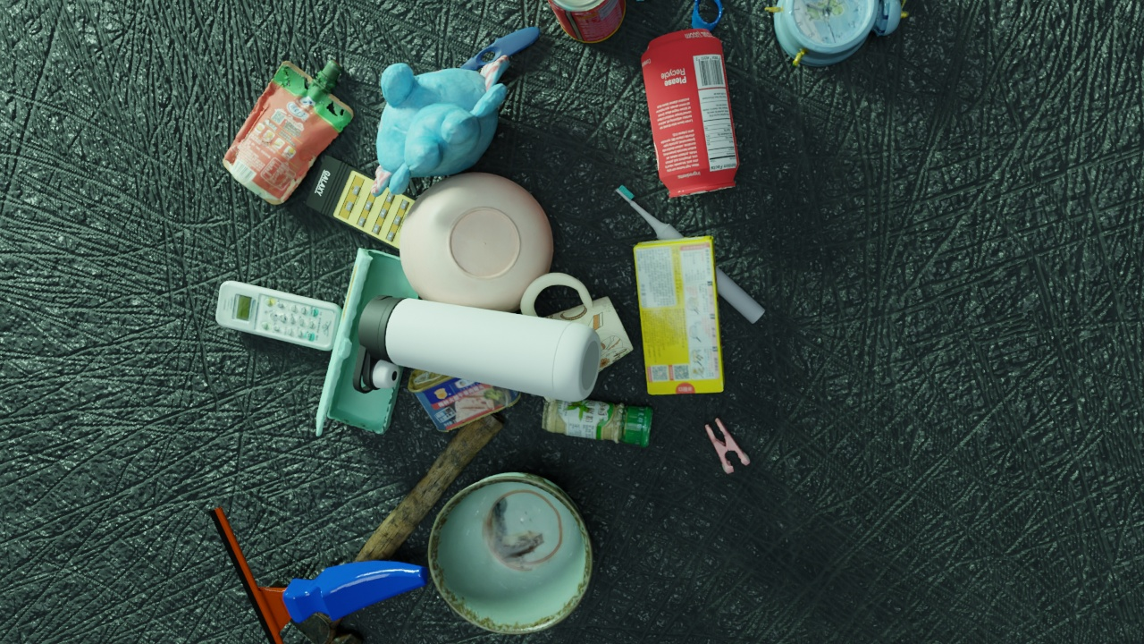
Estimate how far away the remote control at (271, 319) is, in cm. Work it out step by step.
Edges: (217, 300), (336, 328)
True span parallel to the image plane ≈ 12.8 cm
Span in the image = √((336 - 217)² + (328 - 300)²) = 122 px
Focal length ≈ 820 px
Depth = focal length · true span / span in the image = 820 · 12.8 / 122 = 86.0 cm
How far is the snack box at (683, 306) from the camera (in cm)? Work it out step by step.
Edges: (672, 239), (685, 394)
True span parallel to the image plane ≈ 15.1 cm
Span in the image = √((685 - 672)² + (394 - 239)²) = 156 px
Depth = focal length · true span / span in the image = 820 · 15.1 / 156 = 79.4 cm
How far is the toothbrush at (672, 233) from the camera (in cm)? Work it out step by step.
Edges: (616, 188), (760, 318)
True span parallel to the image plane ≈ 19.0 cm
Span in the image = √((760 - 616)² + (318 - 188)²) = 194 px
Depth = focal length · true span / span in the image = 820 · 19.0 / 194 = 80.3 cm
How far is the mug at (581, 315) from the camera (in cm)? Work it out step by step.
Edges: (532, 281), (630, 351)
True span parallel to the image plane ≈ 11.7 cm
Span in the image = √((630 - 532)² + (351 - 281)²) = 120 px
Depth = focal length · true span / span in the image = 820 · 11.7 / 120 = 80.0 cm
